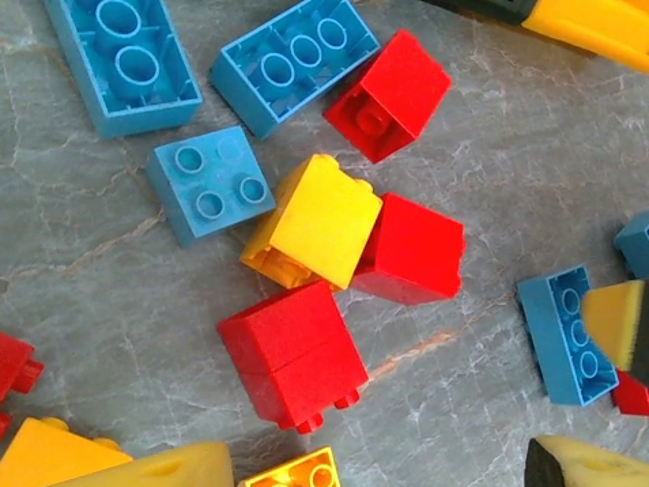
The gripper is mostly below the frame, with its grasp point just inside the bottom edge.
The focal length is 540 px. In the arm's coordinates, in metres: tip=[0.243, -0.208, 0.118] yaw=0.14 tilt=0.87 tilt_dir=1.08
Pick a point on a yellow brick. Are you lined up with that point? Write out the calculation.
Yellow brick: pixel (313, 240)
Where the gripper would land if lowered straight down: (198, 429)
Error right in the image ≈ 0.026 m
Error up in the image ≈ 0.063 m
Image right, in the arm's axes = (cos(yaw), sin(yaw)) = (cos(0.14), sin(0.14)) = (0.990, 0.140)
Image up, in the arm's axes = (-sin(yaw), cos(yaw)) = (-0.140, 0.990)
Move = error right × image right + error up × image up = 0.026 × (0.990, 0.140) + 0.063 × (-0.140, 0.990) = (0.017, 0.066) m
Goal = tip + move = (0.243, -0.208) + (0.017, 0.066) = (0.260, -0.142) m
Distance to move = √(0.017² + 0.066²) = 0.068 m
Lined up (within 0.02 m)? 0.068 ≥ 0.02, so no
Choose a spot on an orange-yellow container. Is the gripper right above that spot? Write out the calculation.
Orange-yellow container: pixel (627, 8)
Where the gripper would land if lowered straight down: (198, 429)
Error right in the image ≈ 0.209 m
Error up in the image ≈ 0.217 m
Image right, in the arm's axes = (cos(yaw), sin(yaw)) = (cos(0.14), sin(0.14)) = (0.990, 0.140)
Image up, in the arm's axes = (-sin(yaw), cos(yaw)) = (-0.140, 0.990)
Move = error right × image right + error up × image up = 0.209 × (0.990, 0.140) + 0.217 × (-0.140, 0.990) = (0.177, 0.244) m
Goal = tip + move = (0.243, -0.208) + (0.177, 0.244) = (0.420, 0.036) m
Distance to move = √(0.177² + 0.244²) = 0.301 m
Lined up (within 0.02 m)? 0.301 ≥ 0.02, so no
